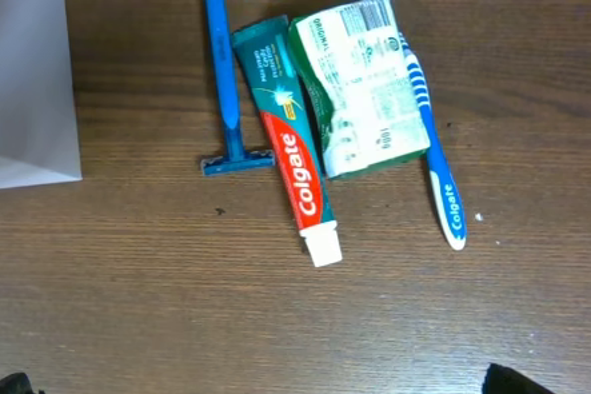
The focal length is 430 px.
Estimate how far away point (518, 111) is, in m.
0.25
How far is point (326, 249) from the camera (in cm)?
24.1
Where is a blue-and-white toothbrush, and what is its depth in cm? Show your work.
Position in the image: (446, 191)
Edge pixels: (398, 36), (461, 248)
Span in pixels = sqrt((461 - 398)^2 + (248 - 36)^2) = 221 px
Real span ≈ 12.4 cm
Distance from the camera = focal length * real span / span in pixels = 430 * 12.4 / 221 = 24.1 cm
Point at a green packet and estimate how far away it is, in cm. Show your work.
Position in the image: (344, 39)
Edge pixels: (312, 101), (407, 74)
Span in pixels = sqrt((407 - 312)^2 + (101 - 74)^2) = 99 px
Real span ≈ 5.1 cm
Distance from the camera = focal length * real span / span in pixels = 430 * 5.1 / 99 = 22.2 cm
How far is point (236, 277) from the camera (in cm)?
26.1
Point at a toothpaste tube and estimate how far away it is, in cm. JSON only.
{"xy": [262, 51], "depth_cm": 24.8}
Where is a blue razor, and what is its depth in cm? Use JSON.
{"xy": [240, 160], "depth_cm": 24.8}
